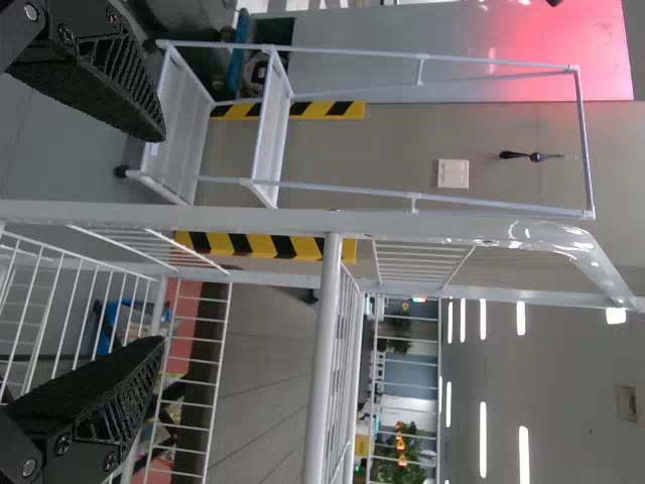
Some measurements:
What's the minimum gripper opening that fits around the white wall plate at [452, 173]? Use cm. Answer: For the white wall plate at [452, 173], the width is 12.8 cm.
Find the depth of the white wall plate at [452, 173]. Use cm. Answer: The white wall plate at [452, 173] has a depth from the camera of 157.2 cm.
